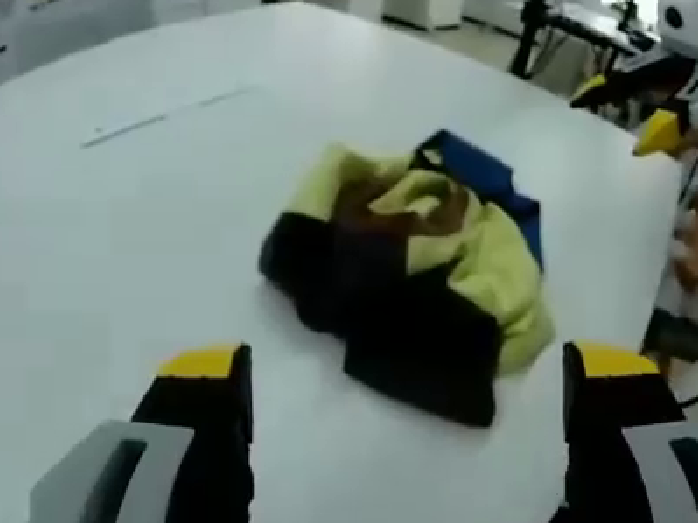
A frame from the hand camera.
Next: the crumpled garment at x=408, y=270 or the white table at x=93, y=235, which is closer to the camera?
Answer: That's the crumpled garment.
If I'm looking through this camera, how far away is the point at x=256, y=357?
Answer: Roughly 23.2 centimetres.
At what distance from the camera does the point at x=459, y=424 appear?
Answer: Maybe 20.5 centimetres.
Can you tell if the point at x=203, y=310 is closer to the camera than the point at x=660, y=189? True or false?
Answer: True.
